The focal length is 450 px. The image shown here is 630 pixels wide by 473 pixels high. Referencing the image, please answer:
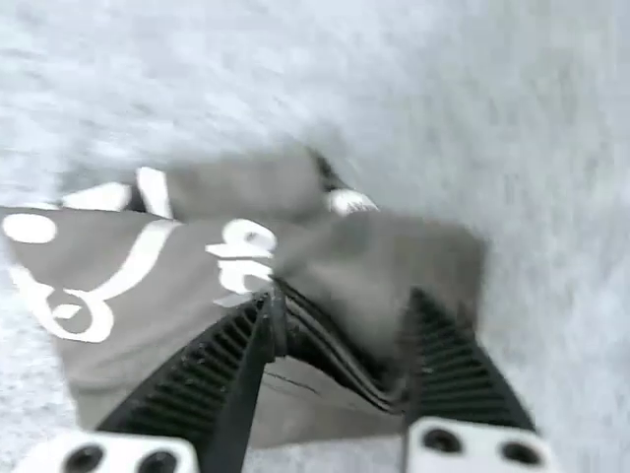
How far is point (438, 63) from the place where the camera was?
0.597 feet

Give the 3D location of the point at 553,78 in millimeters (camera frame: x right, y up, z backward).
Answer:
(104, 63, -186)

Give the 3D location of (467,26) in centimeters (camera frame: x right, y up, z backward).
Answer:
(6.5, 8.1, -17.8)

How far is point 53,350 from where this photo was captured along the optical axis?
20.7 centimetres

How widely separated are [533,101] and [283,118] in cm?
10.5

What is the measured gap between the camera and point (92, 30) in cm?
17.1

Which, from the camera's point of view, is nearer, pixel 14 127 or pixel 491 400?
pixel 491 400

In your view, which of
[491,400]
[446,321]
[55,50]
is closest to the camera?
[491,400]

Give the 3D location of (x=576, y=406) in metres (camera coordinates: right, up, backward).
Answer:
(0.144, -0.092, -0.237)

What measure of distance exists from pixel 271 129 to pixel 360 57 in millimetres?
46

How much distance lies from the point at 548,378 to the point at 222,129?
0.665 ft

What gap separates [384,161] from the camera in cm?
19.2

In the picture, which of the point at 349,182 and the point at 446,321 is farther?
the point at 349,182

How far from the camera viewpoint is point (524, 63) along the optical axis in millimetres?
184

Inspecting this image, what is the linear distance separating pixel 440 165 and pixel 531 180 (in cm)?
4.2

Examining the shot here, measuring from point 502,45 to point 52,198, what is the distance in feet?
0.64

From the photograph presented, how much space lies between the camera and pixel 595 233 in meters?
0.21

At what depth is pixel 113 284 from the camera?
0.17 metres

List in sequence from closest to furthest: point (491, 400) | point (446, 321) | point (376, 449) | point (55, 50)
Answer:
point (491, 400) < point (446, 321) < point (55, 50) < point (376, 449)

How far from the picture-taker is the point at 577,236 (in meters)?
0.21

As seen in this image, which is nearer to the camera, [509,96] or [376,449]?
[509,96]

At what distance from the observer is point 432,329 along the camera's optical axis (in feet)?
0.35

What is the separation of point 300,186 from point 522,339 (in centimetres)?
13.5
